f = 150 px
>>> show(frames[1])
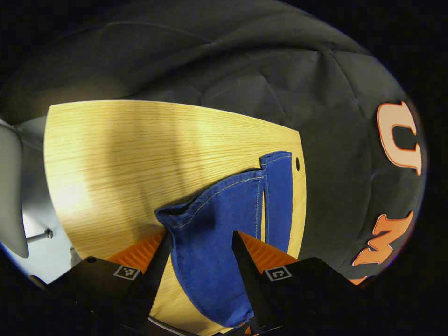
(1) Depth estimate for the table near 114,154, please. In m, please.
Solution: 0.106
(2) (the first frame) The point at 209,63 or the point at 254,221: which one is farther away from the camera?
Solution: point at 209,63
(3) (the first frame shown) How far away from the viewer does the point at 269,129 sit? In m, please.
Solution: 0.366
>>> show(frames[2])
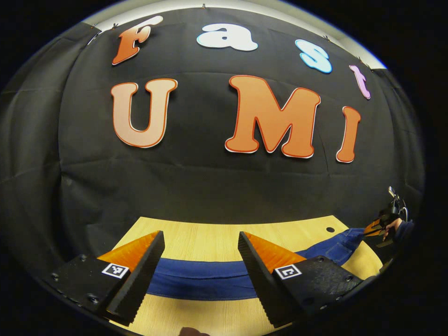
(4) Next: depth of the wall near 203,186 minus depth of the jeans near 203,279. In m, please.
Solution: 0.223
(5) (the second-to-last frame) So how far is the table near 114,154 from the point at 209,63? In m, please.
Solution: 0.583
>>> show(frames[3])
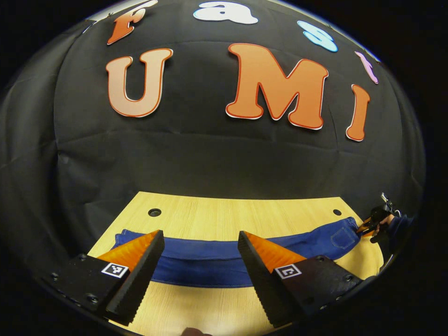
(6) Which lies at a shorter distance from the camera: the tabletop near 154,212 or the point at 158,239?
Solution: point at 158,239
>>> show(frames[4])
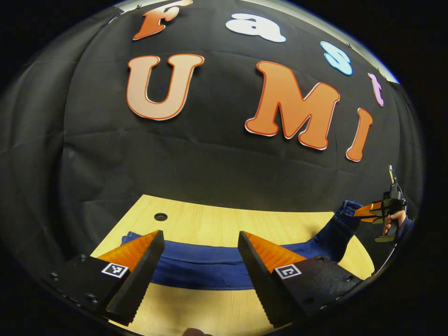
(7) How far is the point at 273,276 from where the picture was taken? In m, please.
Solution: 0.070
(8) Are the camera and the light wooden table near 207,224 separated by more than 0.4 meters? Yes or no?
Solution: yes
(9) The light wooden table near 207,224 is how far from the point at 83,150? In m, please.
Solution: 0.634
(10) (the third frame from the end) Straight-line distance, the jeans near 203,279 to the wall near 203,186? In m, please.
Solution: 0.378
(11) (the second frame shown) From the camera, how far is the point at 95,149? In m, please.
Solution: 0.424
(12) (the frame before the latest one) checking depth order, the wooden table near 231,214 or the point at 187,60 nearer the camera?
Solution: point at 187,60
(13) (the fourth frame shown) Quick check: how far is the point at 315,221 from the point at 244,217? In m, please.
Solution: 0.423
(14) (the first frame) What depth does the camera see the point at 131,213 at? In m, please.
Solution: 0.113
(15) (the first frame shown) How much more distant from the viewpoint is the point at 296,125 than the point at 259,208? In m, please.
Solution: 0.349
